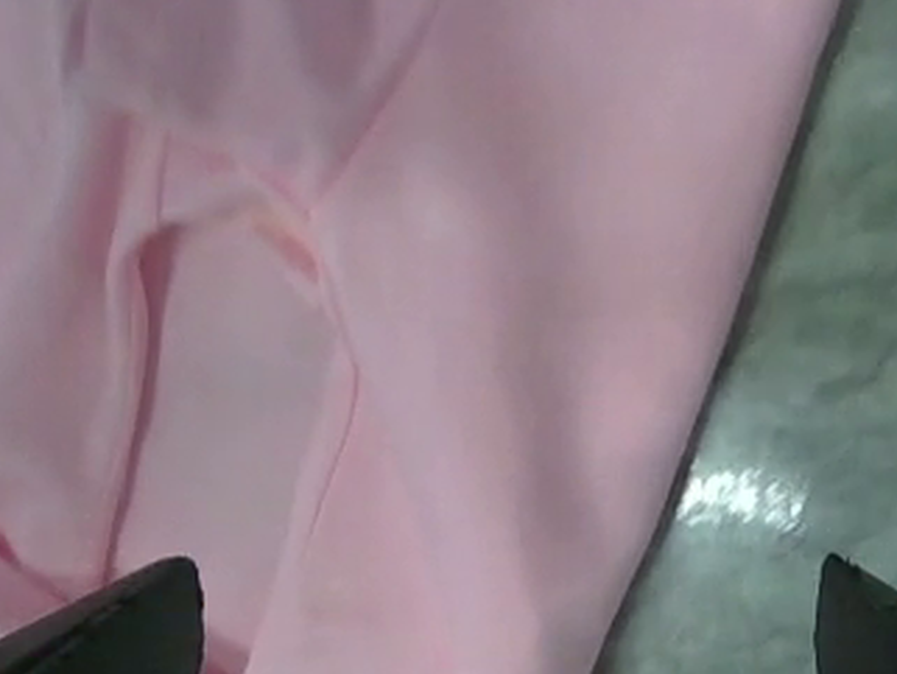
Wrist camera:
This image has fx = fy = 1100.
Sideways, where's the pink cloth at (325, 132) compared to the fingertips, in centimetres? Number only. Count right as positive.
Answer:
-4.0
